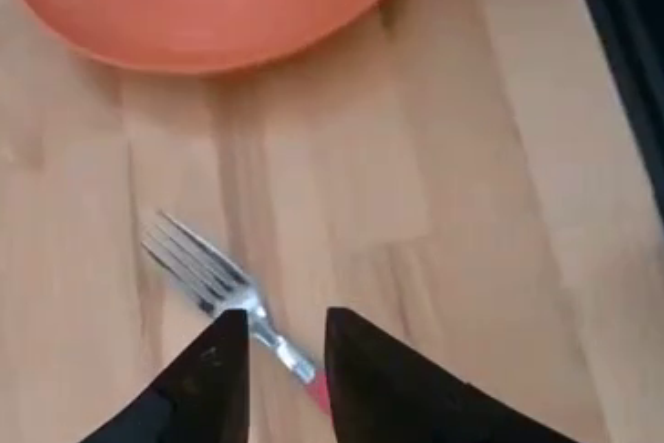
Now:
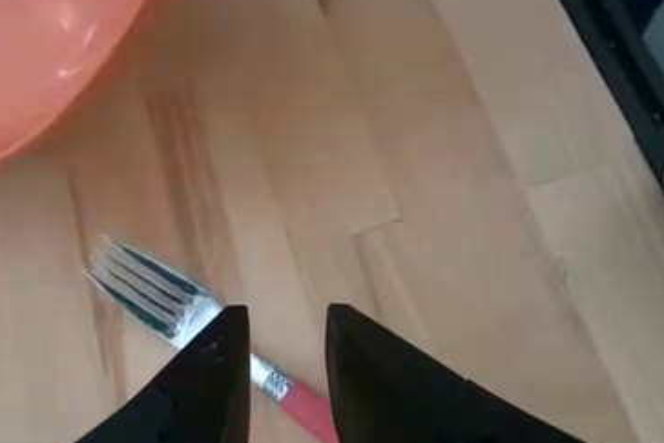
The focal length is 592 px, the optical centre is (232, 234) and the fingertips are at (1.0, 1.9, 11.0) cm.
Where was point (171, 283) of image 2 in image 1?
[217, 264]
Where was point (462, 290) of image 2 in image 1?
[480, 306]
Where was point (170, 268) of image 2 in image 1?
[217, 250]
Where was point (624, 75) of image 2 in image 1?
[653, 135]
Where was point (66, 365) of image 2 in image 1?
[107, 323]
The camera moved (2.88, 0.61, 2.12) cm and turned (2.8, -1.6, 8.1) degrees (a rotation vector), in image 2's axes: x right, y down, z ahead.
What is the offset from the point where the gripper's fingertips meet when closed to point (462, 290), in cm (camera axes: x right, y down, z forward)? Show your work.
Match in image 1: (480, 306)
Lens distortion: small
Without the rotation = (480, 306) rotated by (-2.8, 1.6, -8.1) degrees = (511, 299)
Parallax in x = 511 - 462 = 49 px
Pixels from centre = 511 - 232 = 279 px
Depth = (focal length · move right - pixels from centre · move ahead) / parallax = (592 · 2.88 - 279 · 2.12) / 49 = (1704.96 - 591.48) / 49 = 1113.48 / 49 = 22.7 cm
Right of the camera = (x - centre x) · depth / focal length = (462 - 232) · 22.7 / 592 = 8.8 cm
Down from the camera = (y - centre y) · depth / focal length = (290 - 234) · 22.7 / 592 = 2.1 cm
From the fingertips = (right, down, depth) - fingertips = (8.8, 2.1, 22.7) - (1.0, 1.9, 11.0) = (7.8, 0.2, 11.7) cm
Would closing now pinch that exact spot? no
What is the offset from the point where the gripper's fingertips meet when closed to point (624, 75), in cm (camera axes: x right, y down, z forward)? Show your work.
Match in image 1: (653, 135)
Lens distortion: small
Without the rotation = (653, 135) rotated by (-2.8, 1.6, -8.1) degrees = (658, 103)
Parallax in x = 658 - 624 = 34 px
Pixels from centre = 658 - 232 = 426 px
Depth = (focal length · move right - pixels from centre · move ahead) / parallax = (592 · 2.88 - 426 · 2.12) / 34 = (1704.96 - 903.12) / 34 = 801.84 / 34 = 23.6 cm
Right of the camera ≈ 15.8 cm
Down from the camera ≈ -6.5 cm
From the fingertips = (right, down, depth) - fingertips = (15.8, -6.5, 23.6) - (1.0, 1.9, 11.0) = (14.8, -8.4, 12.6) cm
Would closing now pinch that exact spot? no
